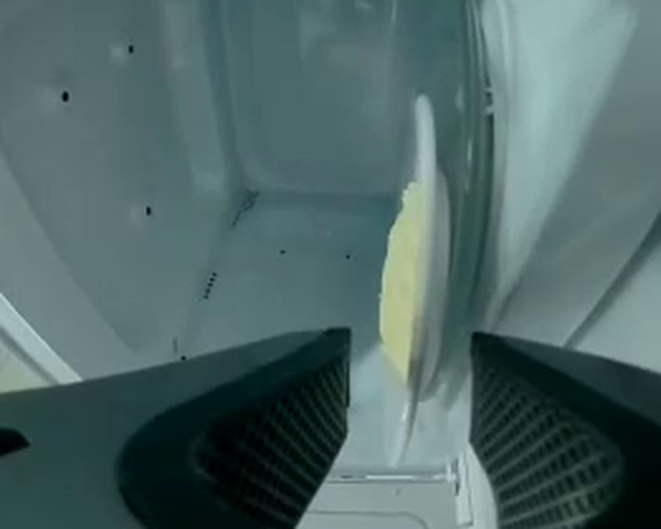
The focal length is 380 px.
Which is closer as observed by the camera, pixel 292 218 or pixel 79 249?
pixel 79 249

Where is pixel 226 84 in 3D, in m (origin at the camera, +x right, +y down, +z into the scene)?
(-0.097, -0.153, 0.313)

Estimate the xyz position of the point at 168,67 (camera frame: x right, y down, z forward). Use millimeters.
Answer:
(-124, -136, 251)

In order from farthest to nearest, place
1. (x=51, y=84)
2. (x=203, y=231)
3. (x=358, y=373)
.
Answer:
1. (x=203, y=231)
2. (x=358, y=373)
3. (x=51, y=84)

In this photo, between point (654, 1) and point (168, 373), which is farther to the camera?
point (168, 373)

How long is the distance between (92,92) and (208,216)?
17.9 centimetres

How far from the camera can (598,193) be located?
0.213ft

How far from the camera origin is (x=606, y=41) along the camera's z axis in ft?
0.147

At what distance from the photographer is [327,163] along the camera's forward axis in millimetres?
379

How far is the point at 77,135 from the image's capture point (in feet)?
0.581

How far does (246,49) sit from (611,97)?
30.7 centimetres

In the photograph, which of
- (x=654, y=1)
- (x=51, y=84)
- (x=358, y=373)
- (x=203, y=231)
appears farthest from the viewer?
(x=203, y=231)

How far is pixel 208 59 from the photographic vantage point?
28.3 cm

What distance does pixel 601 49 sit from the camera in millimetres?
47

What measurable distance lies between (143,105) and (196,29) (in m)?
0.077

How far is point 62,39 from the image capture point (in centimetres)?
14.9

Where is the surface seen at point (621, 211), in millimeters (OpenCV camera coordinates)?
(61, -8, 67)

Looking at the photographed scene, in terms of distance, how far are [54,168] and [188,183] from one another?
0.163 metres

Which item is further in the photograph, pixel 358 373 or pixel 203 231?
pixel 203 231

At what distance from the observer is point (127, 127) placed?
0.739 feet

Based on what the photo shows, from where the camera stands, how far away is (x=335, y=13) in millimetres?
258

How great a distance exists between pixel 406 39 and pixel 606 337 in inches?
10.08

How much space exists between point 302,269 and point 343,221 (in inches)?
2.68
